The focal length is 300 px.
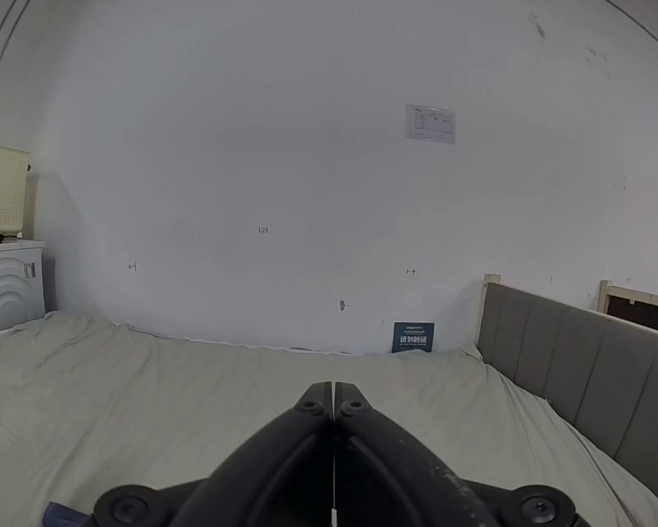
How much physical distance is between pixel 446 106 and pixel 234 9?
1.149 meters

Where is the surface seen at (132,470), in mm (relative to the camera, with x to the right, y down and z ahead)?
(-364, 381, 380)

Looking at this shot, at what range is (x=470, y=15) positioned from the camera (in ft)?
3.501

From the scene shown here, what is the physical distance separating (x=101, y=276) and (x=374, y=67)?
1.622m

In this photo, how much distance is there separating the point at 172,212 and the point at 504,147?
1.525 meters

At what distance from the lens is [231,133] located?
1141 mm

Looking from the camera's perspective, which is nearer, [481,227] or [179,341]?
[179,341]

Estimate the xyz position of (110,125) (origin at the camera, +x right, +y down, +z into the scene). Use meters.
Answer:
(-1.112, -0.685, 1.128)

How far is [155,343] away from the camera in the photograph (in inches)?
38.69

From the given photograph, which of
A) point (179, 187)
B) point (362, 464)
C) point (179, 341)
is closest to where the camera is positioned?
point (362, 464)

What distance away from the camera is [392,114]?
1135mm

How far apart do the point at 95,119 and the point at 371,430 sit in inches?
71.52

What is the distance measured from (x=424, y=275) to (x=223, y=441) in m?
0.956

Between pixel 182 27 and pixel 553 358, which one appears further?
pixel 182 27

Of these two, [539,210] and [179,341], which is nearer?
[179,341]

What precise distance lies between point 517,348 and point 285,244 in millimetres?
933

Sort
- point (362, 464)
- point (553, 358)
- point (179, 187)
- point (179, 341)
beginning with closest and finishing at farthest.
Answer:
point (362, 464)
point (553, 358)
point (179, 341)
point (179, 187)

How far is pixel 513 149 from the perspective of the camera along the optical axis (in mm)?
1142

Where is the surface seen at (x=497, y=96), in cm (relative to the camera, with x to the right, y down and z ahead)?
(80.1, -79.9, 111.9)

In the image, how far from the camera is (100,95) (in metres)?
1.109

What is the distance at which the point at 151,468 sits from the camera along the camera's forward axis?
1.318 ft

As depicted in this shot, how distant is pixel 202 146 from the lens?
114.5cm

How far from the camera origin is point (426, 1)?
1.061 m
